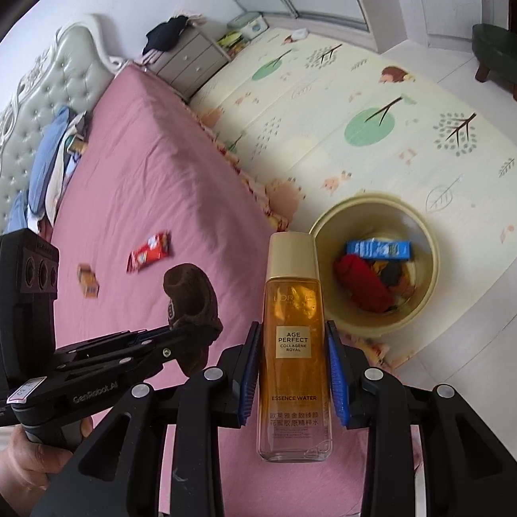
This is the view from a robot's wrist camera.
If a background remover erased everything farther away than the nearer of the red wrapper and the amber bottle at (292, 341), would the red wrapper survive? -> no
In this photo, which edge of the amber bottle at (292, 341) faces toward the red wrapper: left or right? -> left
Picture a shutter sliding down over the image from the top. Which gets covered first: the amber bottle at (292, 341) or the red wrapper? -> the red wrapper
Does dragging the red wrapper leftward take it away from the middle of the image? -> yes
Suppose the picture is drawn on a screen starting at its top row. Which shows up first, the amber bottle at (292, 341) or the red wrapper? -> the red wrapper
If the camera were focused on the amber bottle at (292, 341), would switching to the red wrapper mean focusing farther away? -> yes
